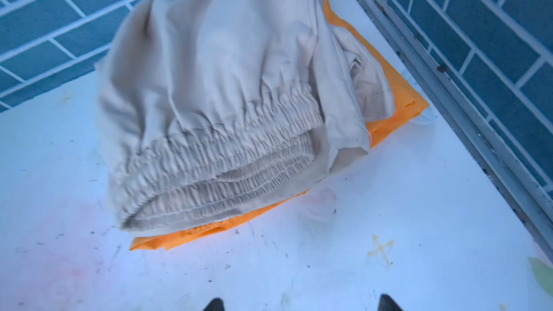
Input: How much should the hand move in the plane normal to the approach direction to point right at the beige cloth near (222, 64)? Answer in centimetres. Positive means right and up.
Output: (-5.3, 8.0)
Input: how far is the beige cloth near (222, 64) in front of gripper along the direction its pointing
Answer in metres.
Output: 0.131
